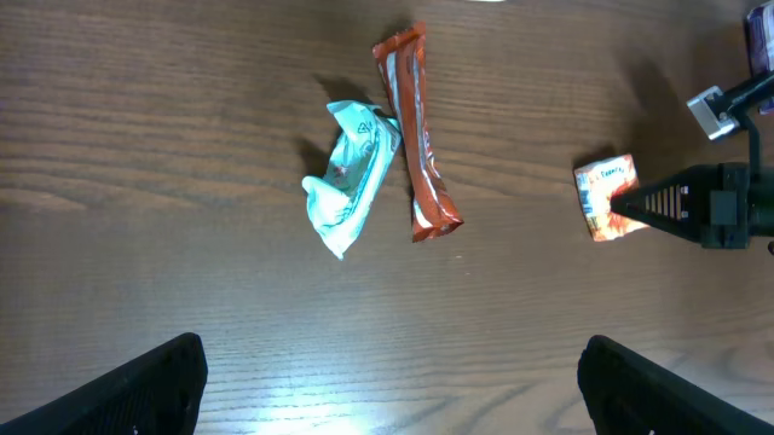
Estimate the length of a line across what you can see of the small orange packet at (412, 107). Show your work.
Actual size ≈ 17.2 cm
Edge pixels: (398, 33), (436, 235)
Apparent size = √((436 - 398)² + (235 - 33)²) = 206 px
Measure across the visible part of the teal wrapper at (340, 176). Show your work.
Actual size ≈ 10.3 cm
Edge pixels: (317, 230), (372, 105)
Apparent size = √((372 - 317)² + (230 - 105)²) = 137 px
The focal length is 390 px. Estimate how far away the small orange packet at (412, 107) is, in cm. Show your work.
Distance from the camera = focal length × actual size / apparent size = 390 × 17.2 / 206 = 32.6 cm
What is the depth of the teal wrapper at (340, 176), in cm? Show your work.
Distance from the camera = focal length × actual size / apparent size = 390 × 10.3 / 137 = 29.3 cm
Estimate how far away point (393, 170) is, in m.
0.344
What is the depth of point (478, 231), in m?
0.365
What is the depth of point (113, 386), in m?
0.069
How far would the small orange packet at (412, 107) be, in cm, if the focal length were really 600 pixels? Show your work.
Distance from the camera = focal length × actual size / apparent size = 600 × 17.2 / 206 = 50.1 cm
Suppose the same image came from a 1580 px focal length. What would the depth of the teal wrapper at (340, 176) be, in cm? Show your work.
Distance from the camera = focal length × actual size / apparent size = 1580 × 10.3 / 137 = 118.8 cm
